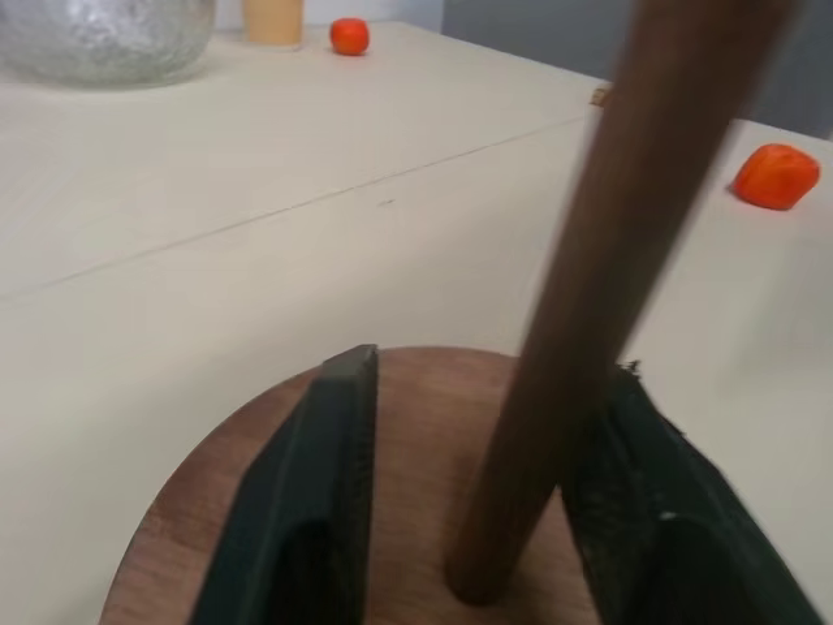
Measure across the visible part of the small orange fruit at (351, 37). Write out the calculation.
Physical size: about 4.1 cm
Edge pixels: (331, 37), (368, 37)
Size in the image = 368 - 331 = 37 px
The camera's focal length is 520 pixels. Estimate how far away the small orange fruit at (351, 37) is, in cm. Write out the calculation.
Distance from the camera = focal length * physical size / size in the image = 520 * 4.1 / 37 = 57.6 cm
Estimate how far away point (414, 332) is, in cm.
19.5
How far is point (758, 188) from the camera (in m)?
0.339
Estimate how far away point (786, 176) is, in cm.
32.6
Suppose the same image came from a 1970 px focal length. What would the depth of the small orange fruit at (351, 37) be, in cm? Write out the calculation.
Distance from the camera = focal length * physical size / size in the image = 1970 * 4.1 / 37 = 218.3 cm
